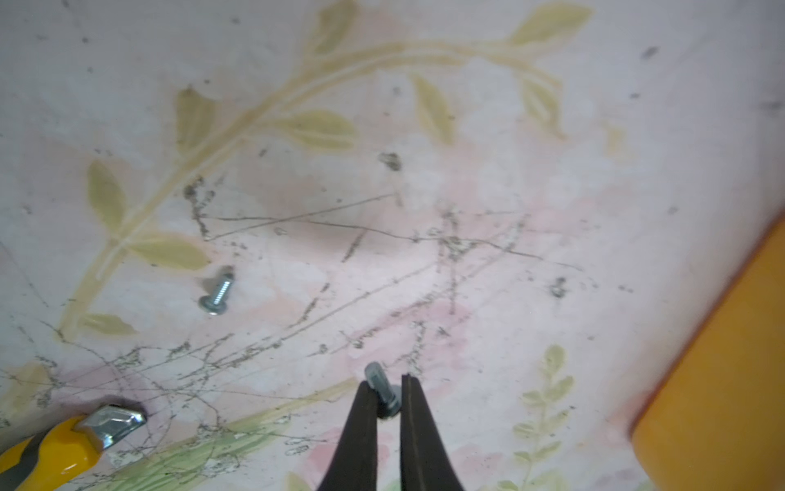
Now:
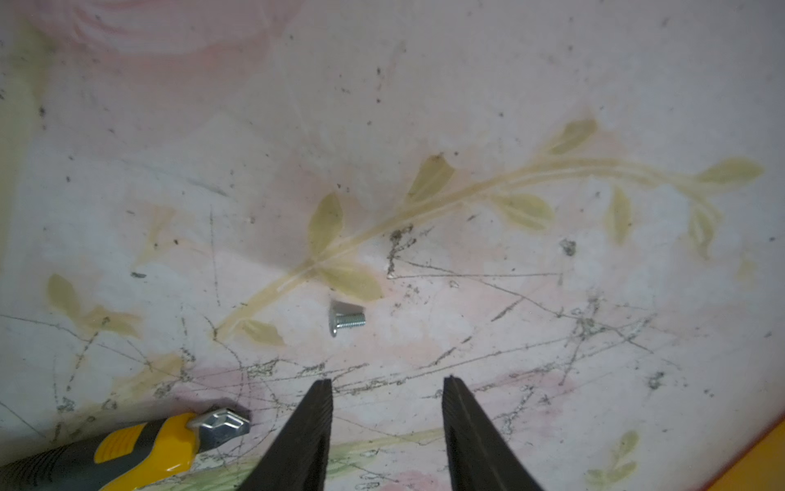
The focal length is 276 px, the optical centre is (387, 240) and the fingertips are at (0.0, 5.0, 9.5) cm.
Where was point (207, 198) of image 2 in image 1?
out of view
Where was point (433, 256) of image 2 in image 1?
[243, 205]
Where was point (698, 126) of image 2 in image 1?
out of view
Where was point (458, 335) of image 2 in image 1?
[313, 284]
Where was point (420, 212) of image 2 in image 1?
[202, 160]
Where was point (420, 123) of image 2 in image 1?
[147, 55]
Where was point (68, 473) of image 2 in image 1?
out of view
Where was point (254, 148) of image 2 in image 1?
out of view
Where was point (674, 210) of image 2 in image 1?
[499, 87]
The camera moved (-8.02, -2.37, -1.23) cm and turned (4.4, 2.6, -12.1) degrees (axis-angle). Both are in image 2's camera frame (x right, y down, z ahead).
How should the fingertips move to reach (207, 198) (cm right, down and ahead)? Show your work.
Match in image 1: out of view, so can't triangulate
Depth ≈ 10.6 cm
Right of the camera = (x − centre x) × depth ÷ focal length = (207 − 387) × 10.6 ÷ 276 = -6.9 cm
Down from the camera = (y − centre y) × depth ÷ focal length = (198 − 240) × 10.6 ÷ 276 = -1.6 cm
Offset = (right, down, depth) − fingertips = (-6.9, -1.6, 10.6) − (0.0, 5.0, 9.5) = (-6.9, -6.6, 1.1) cm
Between the fingers? no
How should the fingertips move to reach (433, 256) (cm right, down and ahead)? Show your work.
Match in image 1: (243, 205)
Lens distortion: small
Corrected for the turn = (243, 205) rotated by (-4.4, -2.6, 12.1) degrees = (237, 195)
Parallax in x = 237 − 433 = -196 px
Pixels from centre = 237 − 387 = -150 px
Depth = (focal length × move right − pixels from centre × move ahead) ÷ parallax = (276 × (-8.02) − (-150) × (-1.23)) ÷ (-196) = (-2213.52 − 184.5) ÷ (-196) = -2398.02 ÷ (-196) = 12.2 cm
Right of the camera = (x − centre x) × depth ÷ focal length = (433 − 387) × 12.2 ÷ 276 = 2.0 cm
Down from the camera = (y − centre y) × depth ÷ focal length = (256 − 240) × 12.2 ÷ 276 = 0.7 cm
Offset = (right, down, depth) − fingertips = (2.0, 0.7, 12.2) − (0.0, 5.0, 9.5) = (2.0, -4.3, 2.7) cm
Between the fingers? no
